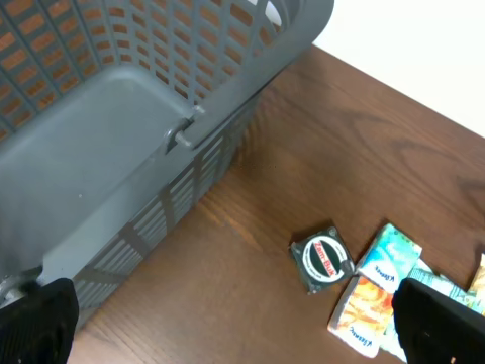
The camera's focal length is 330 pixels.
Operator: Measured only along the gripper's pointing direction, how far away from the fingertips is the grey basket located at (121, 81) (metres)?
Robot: 0.412
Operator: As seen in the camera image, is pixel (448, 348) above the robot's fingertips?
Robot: no
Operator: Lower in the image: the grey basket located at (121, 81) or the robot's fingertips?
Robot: the robot's fingertips
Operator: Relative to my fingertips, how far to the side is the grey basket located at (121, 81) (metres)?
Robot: 0.160 to the left
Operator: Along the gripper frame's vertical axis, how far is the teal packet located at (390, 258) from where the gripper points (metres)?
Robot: 0.187 down
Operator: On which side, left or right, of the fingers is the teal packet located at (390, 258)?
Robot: right
